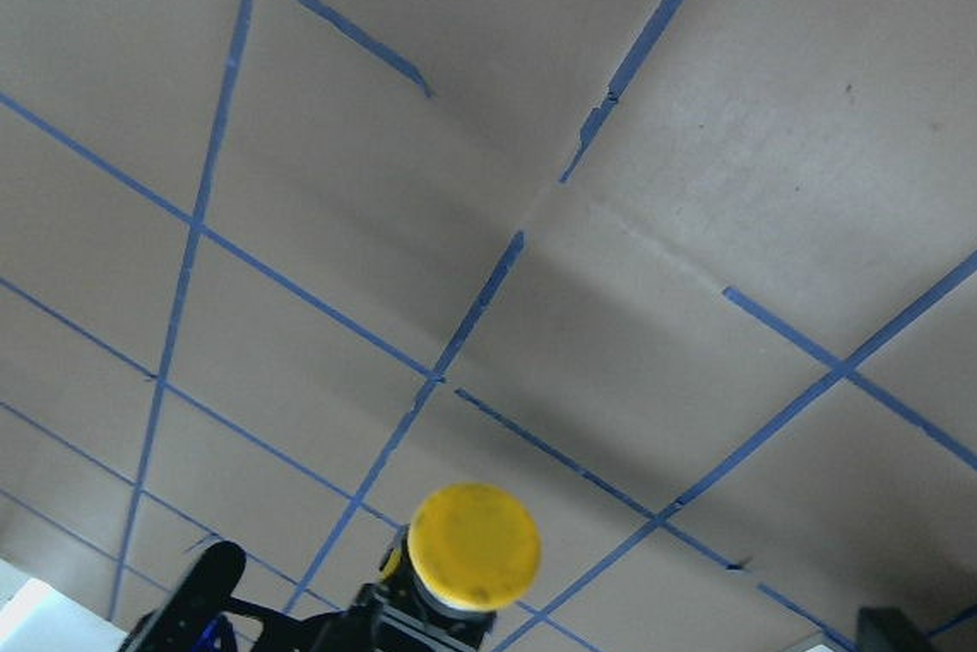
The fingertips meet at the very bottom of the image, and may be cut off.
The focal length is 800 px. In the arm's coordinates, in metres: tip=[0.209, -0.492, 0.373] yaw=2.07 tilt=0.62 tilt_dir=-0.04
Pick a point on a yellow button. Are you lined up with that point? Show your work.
Yellow button: at (488, 570)
Going straight down, the gripper lands at: (801, 64)
Gap right in the image ≈ -0.107 m
Gap up in the image ≈ -0.209 m
Image right, in the arm's axes = (cos(yaw), sin(yaw)) = (cos(2.07), sin(2.07)) = (-0.479, 0.878)
Image up, in the arm's axes = (-sin(yaw), cos(yaw)) = (-0.878, -0.479)
Move = gap right × image right + gap up × image up = -0.107 × (-0.479, 0.878) + (-0.209) × (-0.878, -0.479) = (0.235, 0.006) m
Goal = tip + move = (0.209, -0.492) + (0.235, 0.006) = (0.444, -0.486) m
Distance to move = √(0.235² + 0.006²) = 0.235 m
Lined up (within 0.02 m)? 0.235 ≥ 0.02, so no
